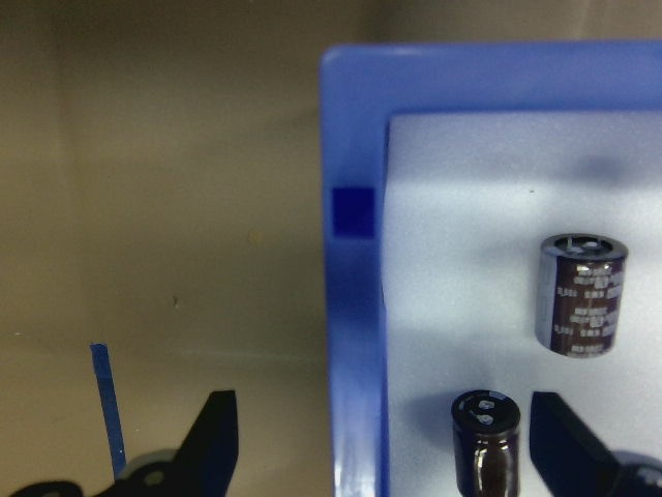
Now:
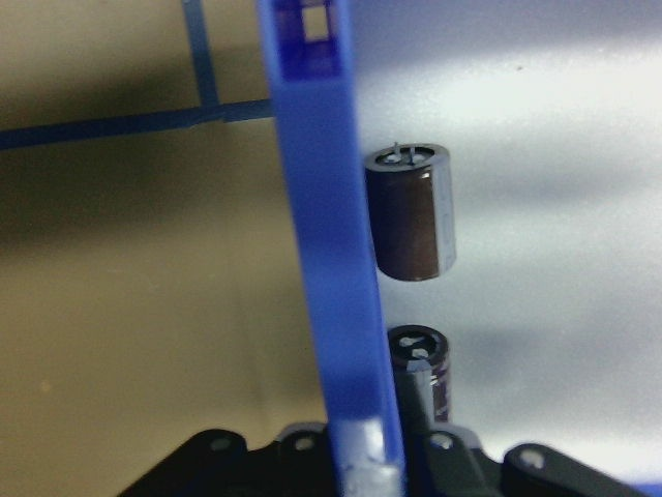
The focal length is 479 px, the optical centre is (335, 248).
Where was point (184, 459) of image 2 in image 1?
on the gripper
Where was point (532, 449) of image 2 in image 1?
on the gripper
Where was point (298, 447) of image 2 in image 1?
on the gripper
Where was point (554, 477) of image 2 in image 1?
on the gripper
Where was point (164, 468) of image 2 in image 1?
on the gripper
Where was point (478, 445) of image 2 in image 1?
on the gripper
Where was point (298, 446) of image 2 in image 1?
on the gripper
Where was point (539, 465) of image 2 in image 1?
on the gripper
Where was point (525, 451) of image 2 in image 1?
on the gripper
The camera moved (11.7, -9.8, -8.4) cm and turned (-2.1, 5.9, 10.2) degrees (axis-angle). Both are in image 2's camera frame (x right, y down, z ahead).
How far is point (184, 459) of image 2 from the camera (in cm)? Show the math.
Match in image 1: it moves with the camera, so can't triangulate
Depth ≈ 10.5 cm
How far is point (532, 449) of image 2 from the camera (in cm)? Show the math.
Match in image 1: it moves with the camera, so can't triangulate
Depth ≈ 10.7 cm
